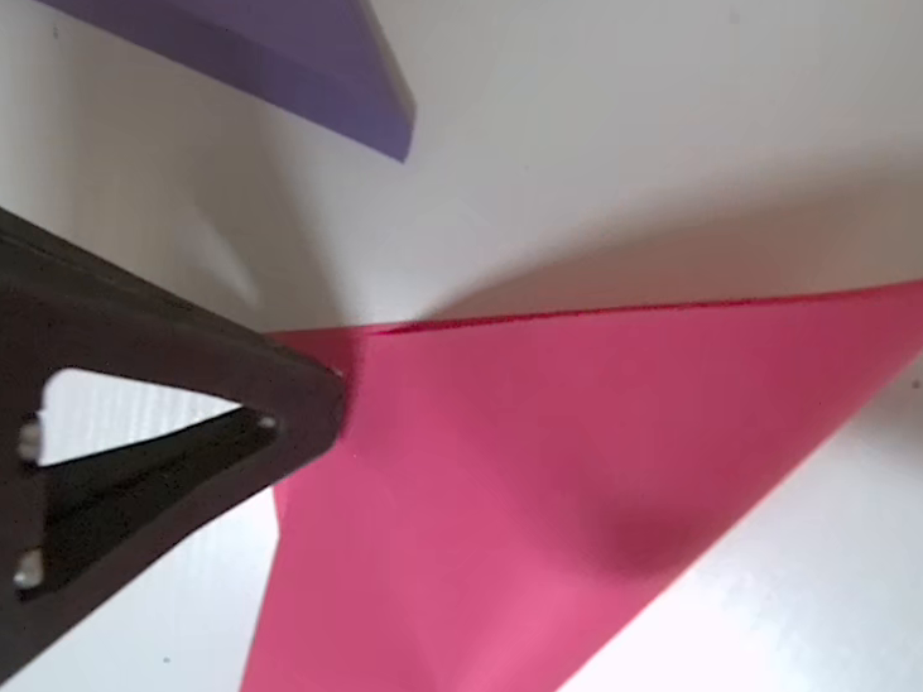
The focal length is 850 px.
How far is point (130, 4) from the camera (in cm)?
17.0
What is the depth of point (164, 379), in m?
0.135
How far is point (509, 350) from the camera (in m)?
0.154
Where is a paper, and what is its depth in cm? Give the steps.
Position in the image: (548, 457)
Endpoints: (408, 326), (658, 593)
Span in the image = sqrt((658 - 408)^2 + (593 - 326)^2) = 366 px
True span ≈ 6.4 cm
Distance = focal length * true span / span in the image = 850 * 6.4 / 366 = 14.9 cm
